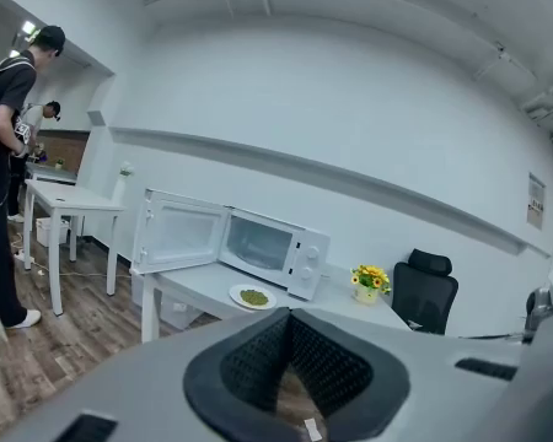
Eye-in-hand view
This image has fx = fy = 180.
Q: Looking at this photo, is the spot at pixel column 291, row 117 or the plate at column 252, row 297 farther from where the picture was taken?
A: The spot at pixel column 291, row 117
Q: Find the depth of the spot at pixel column 135, row 208. Measure in meters. Roughly is fine.
A: 1.8 metres
Q: Out of the spot at pixel column 417, row 258 and the spot at pixel column 208, row 129, which one is the farther away?
A: The spot at pixel column 208, row 129
Q: Which one is less deep in the scene, the spot at pixel column 211, row 63 or the spot at pixel column 350, row 74?
A: The spot at pixel column 350, row 74
Q: What's the range from the camera to the spot at pixel column 200, row 79? Measure in meters. Roughly is fine.
A: 1.5 metres
